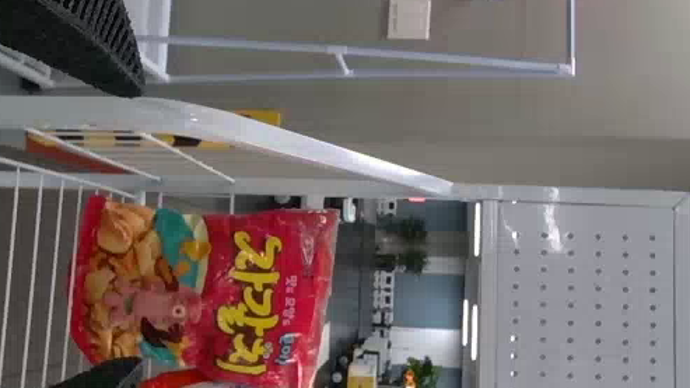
width of the snack bag @ (221, 294)? I need it in cm. Answer: 13.0
Longest visible extent of the snack bag @ (221, 294)? I need it in cm. Answer: 21.3
